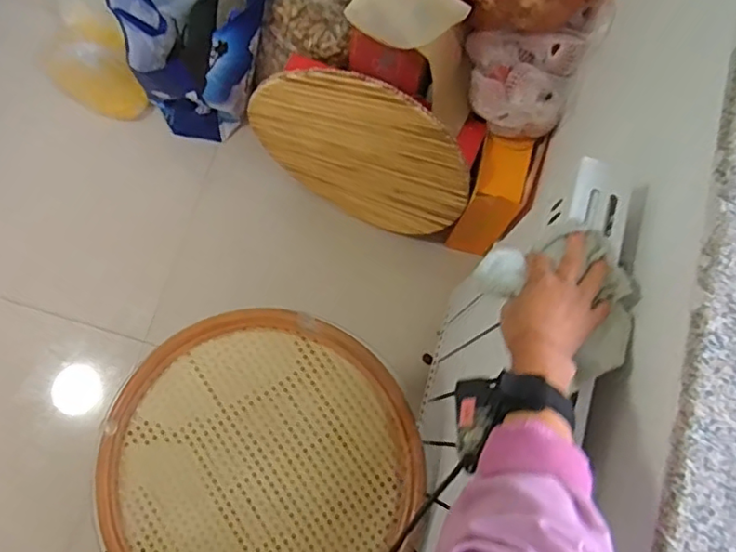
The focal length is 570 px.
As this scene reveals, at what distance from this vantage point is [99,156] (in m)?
1.510

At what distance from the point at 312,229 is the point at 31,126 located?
0.833 m

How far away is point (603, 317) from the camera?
1.873 feet

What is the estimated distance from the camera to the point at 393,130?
3.532 feet

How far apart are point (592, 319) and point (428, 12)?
66.2cm

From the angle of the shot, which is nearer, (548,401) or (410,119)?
(548,401)

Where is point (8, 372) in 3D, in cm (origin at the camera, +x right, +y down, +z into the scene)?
(-101.2, 27.0, 151.3)

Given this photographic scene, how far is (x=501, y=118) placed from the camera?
1.136m

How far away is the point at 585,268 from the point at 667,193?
1.357 feet

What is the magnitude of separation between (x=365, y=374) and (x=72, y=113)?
3.908ft

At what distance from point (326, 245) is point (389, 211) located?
219mm

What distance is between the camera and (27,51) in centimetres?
149.3

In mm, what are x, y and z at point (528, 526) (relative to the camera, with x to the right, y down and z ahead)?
(94, 148, 341)

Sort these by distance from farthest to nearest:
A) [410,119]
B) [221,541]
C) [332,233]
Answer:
[332,233] > [410,119] > [221,541]

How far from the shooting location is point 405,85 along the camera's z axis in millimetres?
1186

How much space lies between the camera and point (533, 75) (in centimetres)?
111.1

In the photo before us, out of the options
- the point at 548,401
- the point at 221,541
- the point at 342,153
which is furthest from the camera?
the point at 342,153

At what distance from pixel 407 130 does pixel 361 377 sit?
475mm

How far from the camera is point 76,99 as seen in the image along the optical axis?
4.927ft

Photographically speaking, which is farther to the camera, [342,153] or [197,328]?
[342,153]

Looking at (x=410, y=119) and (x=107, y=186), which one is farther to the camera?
(x=107, y=186)

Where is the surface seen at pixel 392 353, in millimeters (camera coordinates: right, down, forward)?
(58, 197, 1446)

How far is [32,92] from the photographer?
1.507m
